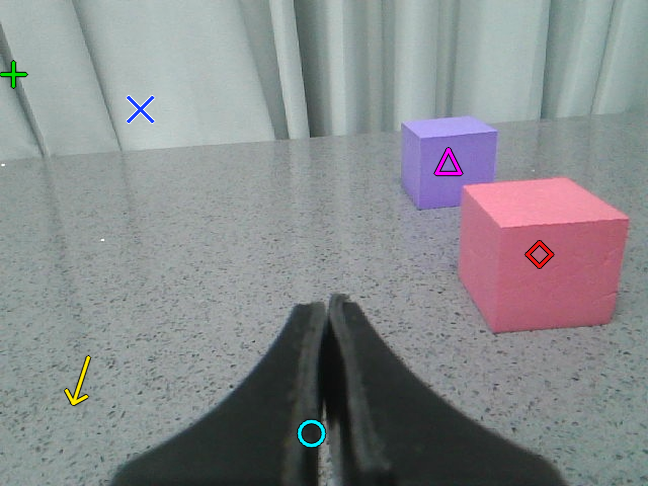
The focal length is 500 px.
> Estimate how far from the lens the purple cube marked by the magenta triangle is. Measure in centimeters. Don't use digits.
thirty-nine centimetres
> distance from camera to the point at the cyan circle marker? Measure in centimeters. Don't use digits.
eight centimetres
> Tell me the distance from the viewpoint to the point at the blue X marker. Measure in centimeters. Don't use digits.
sixty-two centimetres
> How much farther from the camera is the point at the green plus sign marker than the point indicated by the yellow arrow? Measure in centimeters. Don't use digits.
thirty-six centimetres
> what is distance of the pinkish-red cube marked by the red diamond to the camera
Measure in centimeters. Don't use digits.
twenty-three centimetres
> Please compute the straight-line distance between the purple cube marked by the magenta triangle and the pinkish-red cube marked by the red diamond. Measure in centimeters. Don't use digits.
seventeen centimetres
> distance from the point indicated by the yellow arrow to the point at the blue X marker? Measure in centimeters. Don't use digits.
forty-seven centimetres
